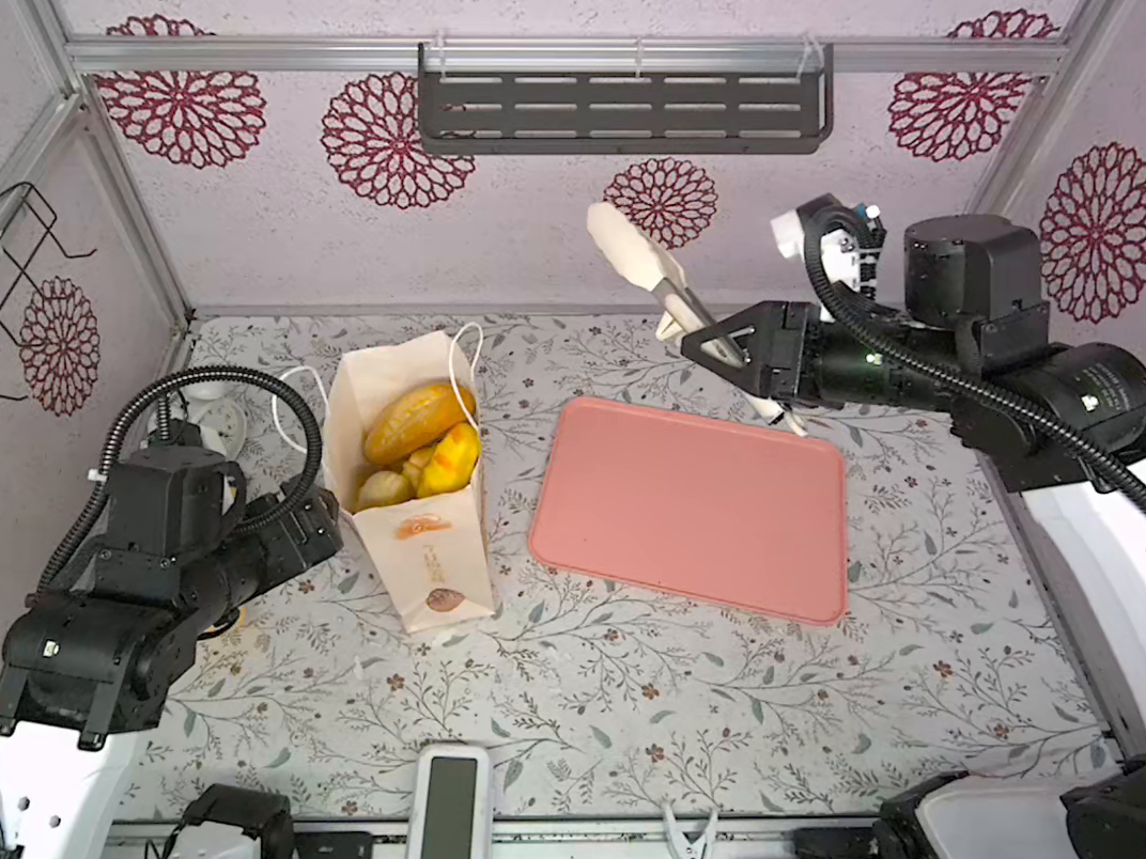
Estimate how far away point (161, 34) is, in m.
0.945
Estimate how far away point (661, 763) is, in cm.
82.3
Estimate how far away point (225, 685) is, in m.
0.878
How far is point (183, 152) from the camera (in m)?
1.064
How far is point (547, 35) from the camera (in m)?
0.943
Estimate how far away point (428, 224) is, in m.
1.165
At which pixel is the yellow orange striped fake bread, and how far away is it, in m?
(457, 455), 0.795 m
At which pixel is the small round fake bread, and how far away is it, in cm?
(383, 487), 80.7 cm
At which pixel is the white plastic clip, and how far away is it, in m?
(692, 857), 0.753 m
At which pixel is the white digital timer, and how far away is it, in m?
(448, 813), 0.756 m
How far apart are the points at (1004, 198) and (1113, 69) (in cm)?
20.5
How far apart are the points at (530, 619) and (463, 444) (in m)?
0.259
